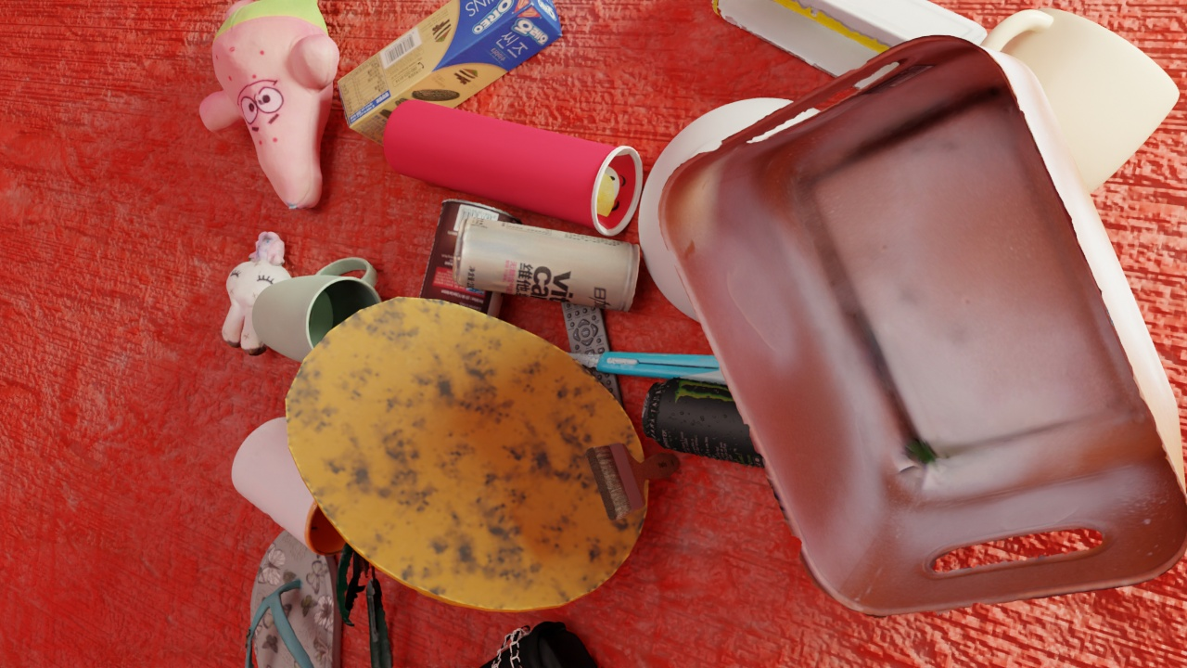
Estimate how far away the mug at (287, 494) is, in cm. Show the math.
Edges: (264, 422), (327, 554)
Actual span ≈ 12.6 cm
Span in pixels = √((327 - 264)² + (554 - 422)²) = 146 px
Focal length ≈ 850 px
Distance from the camera = focal length × actual span / span in pixels = 850 × 12.6 / 146 = 73.4 cm
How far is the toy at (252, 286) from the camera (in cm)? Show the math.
Edges: (274, 232), (233, 347)
Actual span ≈ 11.9 cm
Span in pixels = √((274 - 233)² + (347 - 232)²) = 122 px
Distance from the camera = focal length × actual span / span in pixels = 850 × 11.9 / 122 = 82.9 cm
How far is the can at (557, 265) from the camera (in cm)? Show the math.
Edges: (454, 250), (638, 277)
Actual span ≈ 14.1 cm
Span in pixels = √((638 - 454)² + (277 - 250)²) = 186 px
Distance from the camera = focal length × actual span / span in pixels = 850 × 14.1 / 186 = 64.4 cm
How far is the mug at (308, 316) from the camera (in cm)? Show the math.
Edges: (261, 341), (367, 261)
Actual span ≈ 12.1 cm
Span in pixels = √((367 - 261)² + (341 - 261)²) = 133 px
Distance from the camera = focal length × actual span / span in pixels = 850 × 12.1 / 133 = 77.3 cm
